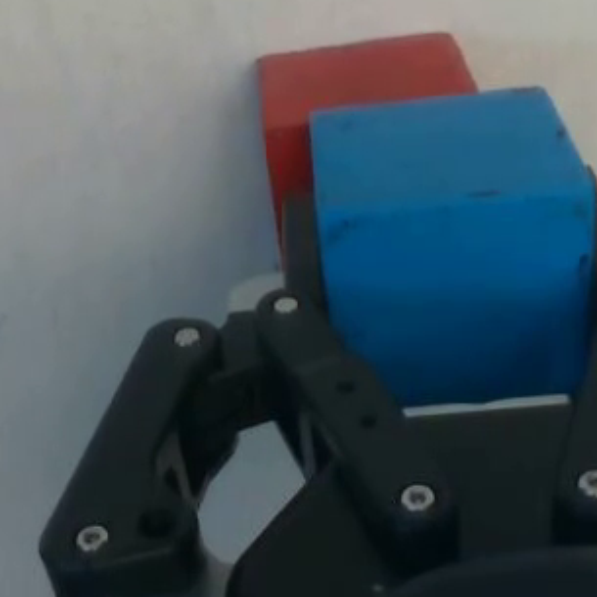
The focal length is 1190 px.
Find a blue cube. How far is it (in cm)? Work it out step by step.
Pixel: (455, 243)
Endpoints: (322, 265), (596, 234)
Size in pixels = sqrt((596 - 322)^2 + (265 - 234)^2) = 276 px
Actual size ≈ 4.4 cm
Distance = focal length * actual size / size in pixels = 1190 * 4.4 / 276 = 19.0 cm
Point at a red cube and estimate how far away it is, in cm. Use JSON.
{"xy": [355, 79], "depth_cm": 27.2}
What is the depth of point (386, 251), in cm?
19.3
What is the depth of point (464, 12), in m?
0.293
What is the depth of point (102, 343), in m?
0.340
